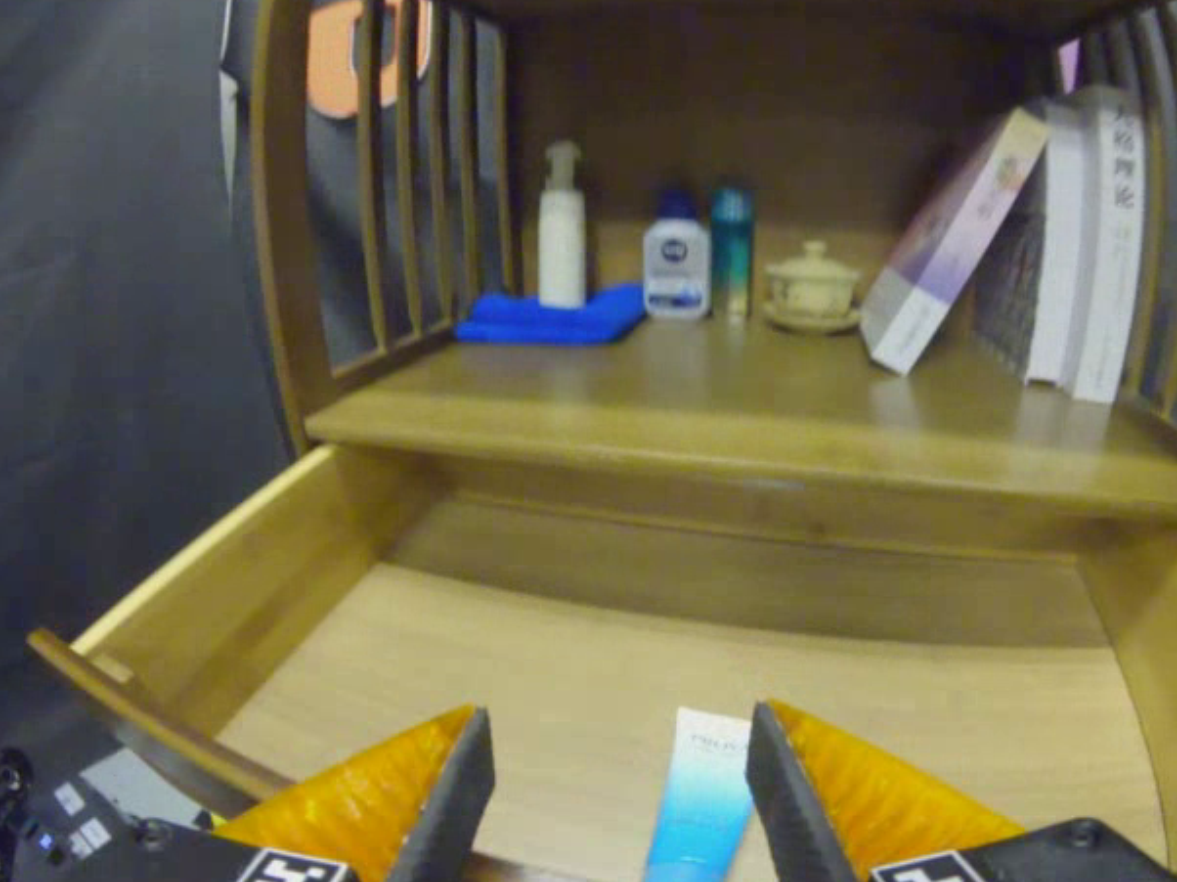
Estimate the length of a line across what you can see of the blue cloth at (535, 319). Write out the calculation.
True span ≈ 16.4 cm
Edge pixels: (457, 325), (643, 312)
Apparent span = √((643 − 457)² + (325 − 312)²) = 186 px
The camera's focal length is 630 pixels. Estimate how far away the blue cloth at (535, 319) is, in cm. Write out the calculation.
Distance from the camera = focal length × true span / apparent span = 630 × 16.4 / 186 = 55.5 cm
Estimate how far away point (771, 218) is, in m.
0.554
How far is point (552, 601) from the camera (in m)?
0.375
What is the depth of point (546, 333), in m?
0.506
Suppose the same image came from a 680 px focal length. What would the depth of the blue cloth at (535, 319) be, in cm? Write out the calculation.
Distance from the camera = focal length × true span / apparent span = 680 × 16.4 / 186 = 60.0 cm
